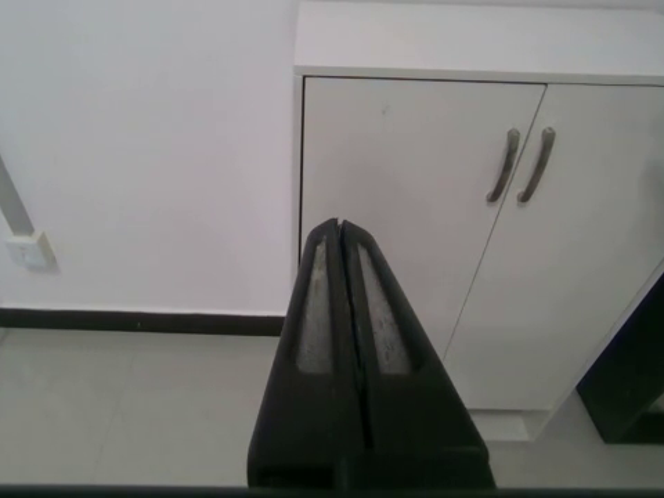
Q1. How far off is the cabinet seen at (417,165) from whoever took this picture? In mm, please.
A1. 512 mm

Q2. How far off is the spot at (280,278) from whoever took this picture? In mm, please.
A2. 1000 mm

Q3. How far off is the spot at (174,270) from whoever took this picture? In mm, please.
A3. 973 mm

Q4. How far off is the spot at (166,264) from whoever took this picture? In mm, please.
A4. 963 mm

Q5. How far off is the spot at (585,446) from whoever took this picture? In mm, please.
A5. 990 mm

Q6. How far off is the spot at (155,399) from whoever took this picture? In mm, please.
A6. 973 mm

